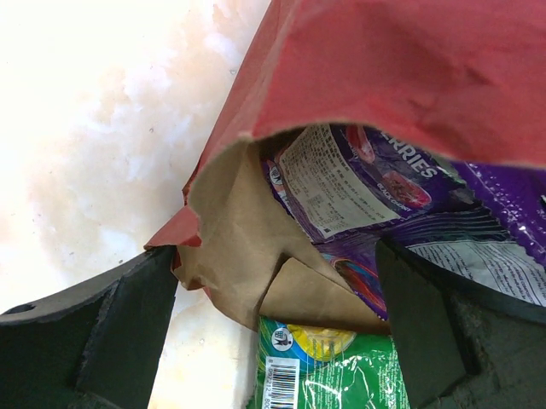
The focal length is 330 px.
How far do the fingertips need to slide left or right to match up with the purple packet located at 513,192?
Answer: Right: 5 centimeters.
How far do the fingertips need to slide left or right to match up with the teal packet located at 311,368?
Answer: Right: 2 centimeters.
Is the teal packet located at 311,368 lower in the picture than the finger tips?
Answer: Yes.
